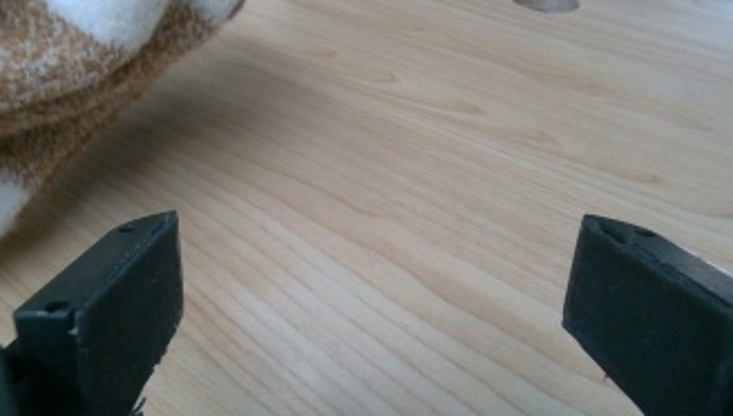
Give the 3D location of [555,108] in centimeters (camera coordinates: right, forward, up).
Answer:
(9.6, 25.8, 5.1)

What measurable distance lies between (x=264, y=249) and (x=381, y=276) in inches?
1.69

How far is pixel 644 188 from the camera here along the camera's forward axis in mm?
217

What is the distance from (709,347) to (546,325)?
0.095 meters

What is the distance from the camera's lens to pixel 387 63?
0.280 metres

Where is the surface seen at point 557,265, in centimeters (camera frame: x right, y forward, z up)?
(6.9, 18.2, -2.1)

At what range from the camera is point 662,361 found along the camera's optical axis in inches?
3.08

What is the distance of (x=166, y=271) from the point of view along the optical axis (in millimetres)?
86

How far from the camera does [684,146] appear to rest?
242 mm

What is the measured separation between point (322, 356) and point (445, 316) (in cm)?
4.3

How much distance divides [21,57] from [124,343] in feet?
0.312

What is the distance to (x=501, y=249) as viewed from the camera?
18.5 centimetres

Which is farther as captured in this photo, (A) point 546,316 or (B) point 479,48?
(B) point 479,48

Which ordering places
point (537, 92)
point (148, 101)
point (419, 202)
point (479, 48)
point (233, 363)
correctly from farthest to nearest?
point (479, 48)
point (537, 92)
point (148, 101)
point (419, 202)
point (233, 363)

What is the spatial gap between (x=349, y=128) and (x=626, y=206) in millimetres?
123

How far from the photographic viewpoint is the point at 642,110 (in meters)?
0.262

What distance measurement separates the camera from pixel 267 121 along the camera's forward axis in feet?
0.757

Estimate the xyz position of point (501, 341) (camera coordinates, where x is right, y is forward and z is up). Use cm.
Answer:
(4.2, 15.7, -4.2)

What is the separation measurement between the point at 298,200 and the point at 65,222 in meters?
0.089

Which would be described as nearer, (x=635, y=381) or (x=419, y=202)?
(x=635, y=381)

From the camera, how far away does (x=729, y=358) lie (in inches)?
2.68

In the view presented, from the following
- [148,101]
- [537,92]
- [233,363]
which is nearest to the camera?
[233,363]
